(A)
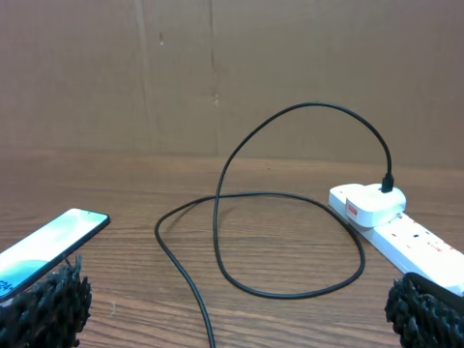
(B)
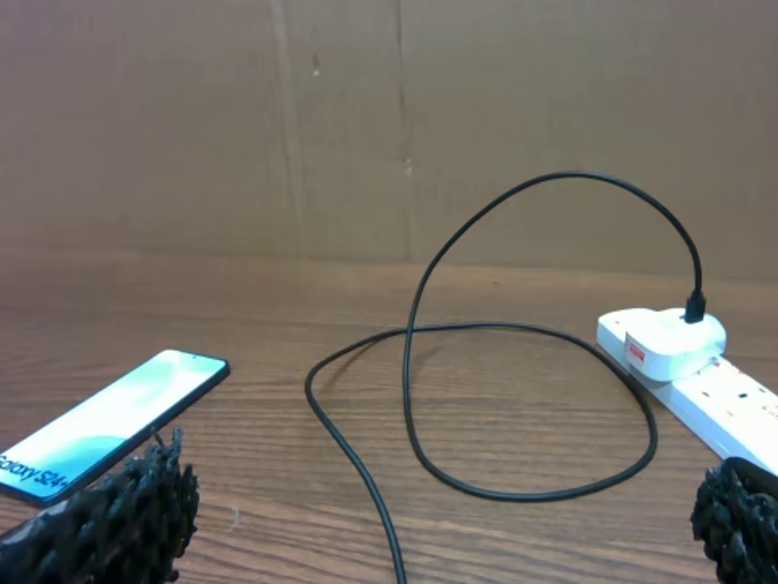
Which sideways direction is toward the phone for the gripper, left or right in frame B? Left.
